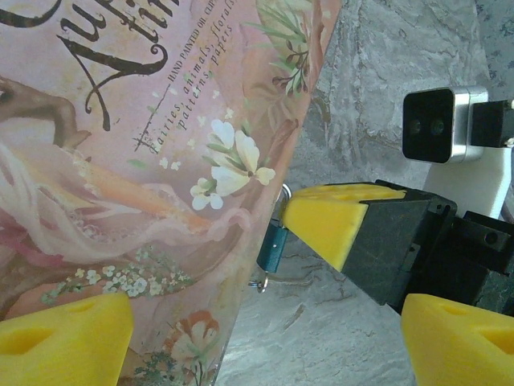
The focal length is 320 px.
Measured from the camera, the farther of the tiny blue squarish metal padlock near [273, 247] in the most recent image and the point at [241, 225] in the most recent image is the tiny blue squarish metal padlock near [273, 247] in the most recent image.
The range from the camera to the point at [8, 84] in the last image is nine centimetres.
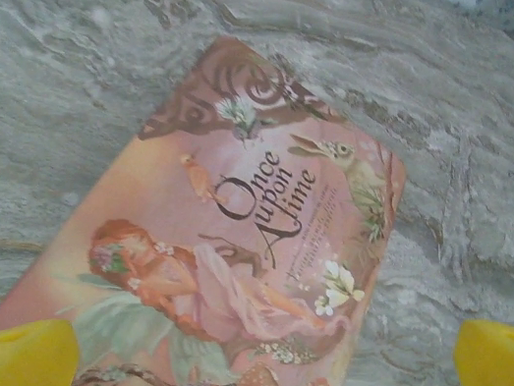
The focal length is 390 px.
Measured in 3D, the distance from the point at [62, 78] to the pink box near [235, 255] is twenty-one centimetres.
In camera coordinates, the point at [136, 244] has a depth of twenty centimetres.
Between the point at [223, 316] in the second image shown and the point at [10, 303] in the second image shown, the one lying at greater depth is the point at [223, 316] in the second image shown.
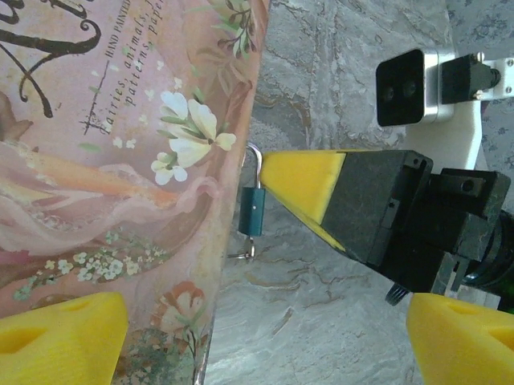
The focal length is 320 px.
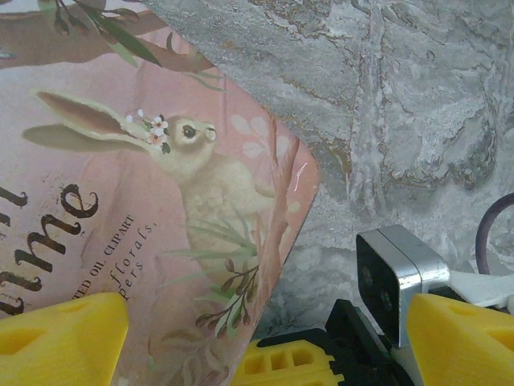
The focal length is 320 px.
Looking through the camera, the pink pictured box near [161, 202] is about ten centimetres away.
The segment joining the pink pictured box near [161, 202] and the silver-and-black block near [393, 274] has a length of nine centimetres.
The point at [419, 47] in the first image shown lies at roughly thirty-eight centimetres from the camera.
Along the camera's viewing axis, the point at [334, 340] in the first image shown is twenty-five centimetres out.
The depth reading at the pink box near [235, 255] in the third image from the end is twenty-two centimetres.
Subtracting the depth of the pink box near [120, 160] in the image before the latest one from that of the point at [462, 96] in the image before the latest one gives six centimetres.
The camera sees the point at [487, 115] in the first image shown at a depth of sixteen centimetres.
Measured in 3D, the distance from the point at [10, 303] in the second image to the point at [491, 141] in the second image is fifty-five centimetres.
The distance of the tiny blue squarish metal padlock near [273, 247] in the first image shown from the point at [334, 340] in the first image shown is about fourteen centimetres.
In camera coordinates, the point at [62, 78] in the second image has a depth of thirty-one centimetres.
